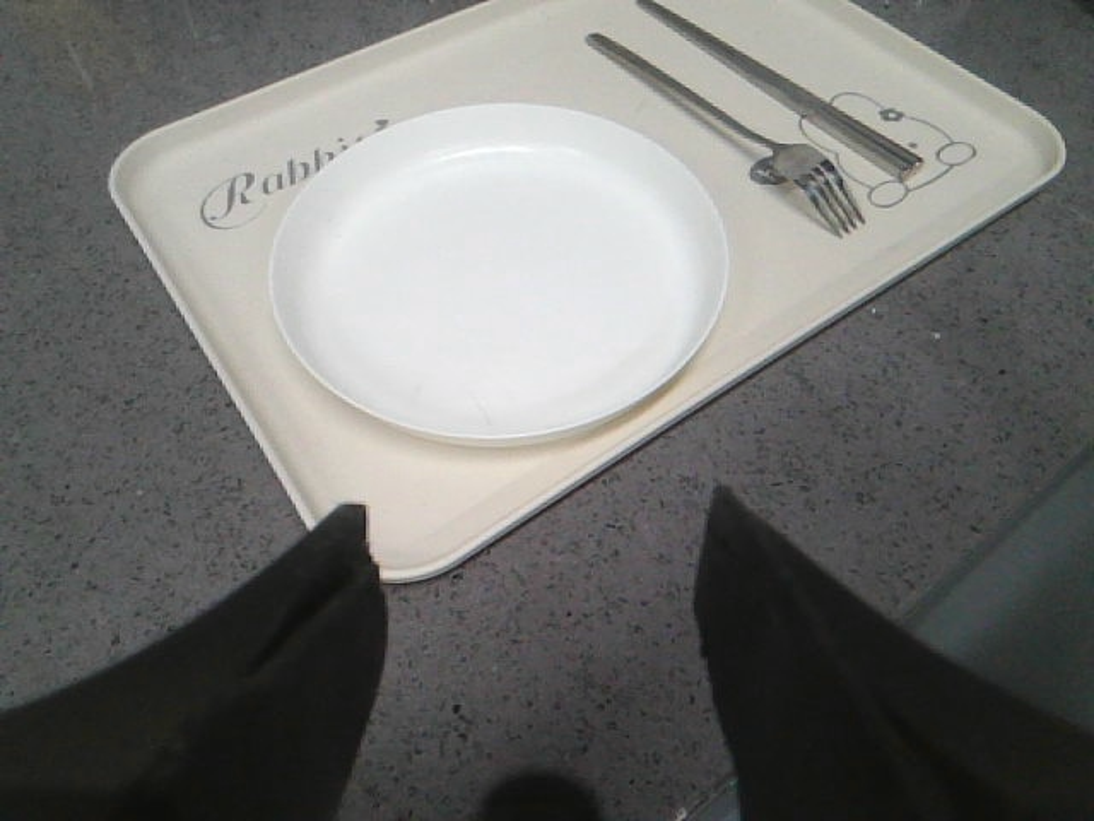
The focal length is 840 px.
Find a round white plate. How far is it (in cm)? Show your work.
Position in the image: (496, 274)
Edges: (270, 274), (727, 274)
Size in the image = 727 - 270 = 457 px
Physical size ≈ 18.1 cm
Depth = focal length × physical size / size in the image = 840 × 18.1 / 457 = 33.3 cm
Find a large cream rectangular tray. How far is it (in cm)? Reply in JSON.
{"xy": [202, 189], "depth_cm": 38.9}
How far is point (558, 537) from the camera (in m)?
0.287
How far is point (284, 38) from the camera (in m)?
0.463
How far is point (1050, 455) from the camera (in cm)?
30.3
